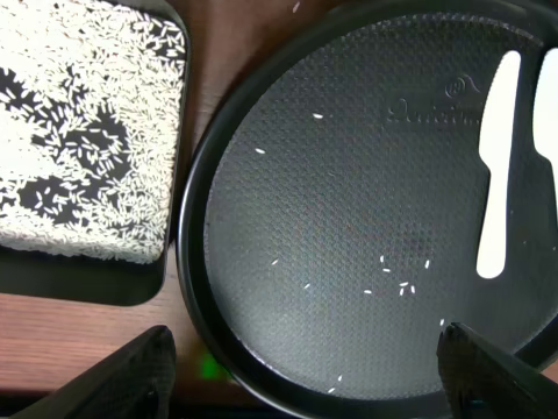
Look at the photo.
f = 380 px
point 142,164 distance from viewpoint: 25.6 cm.
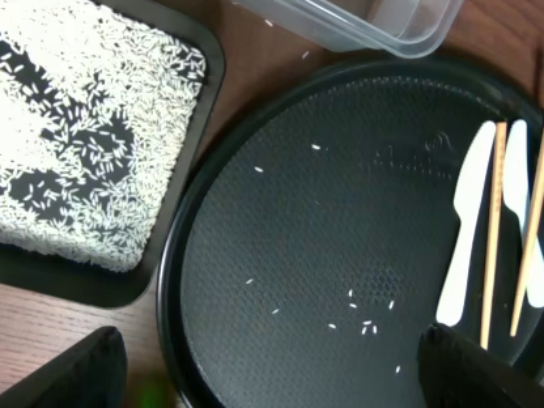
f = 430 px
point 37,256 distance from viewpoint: 28.7 cm.
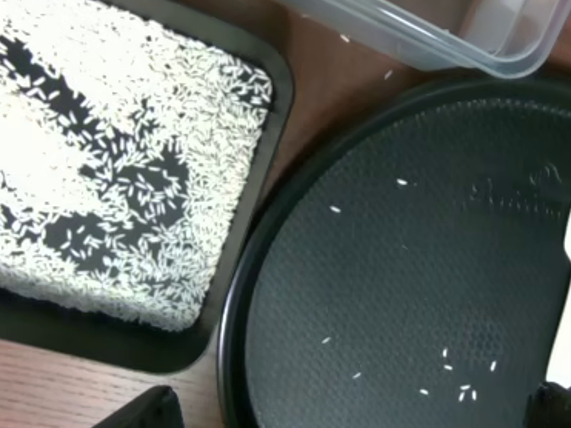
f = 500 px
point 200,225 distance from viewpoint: 30.3 cm.
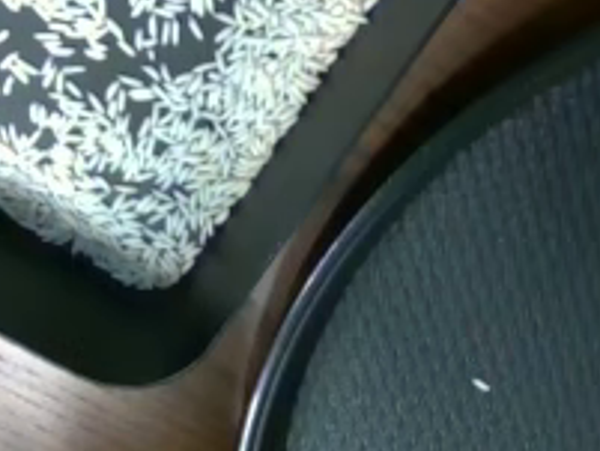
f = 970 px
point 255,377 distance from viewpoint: 28.7 cm.
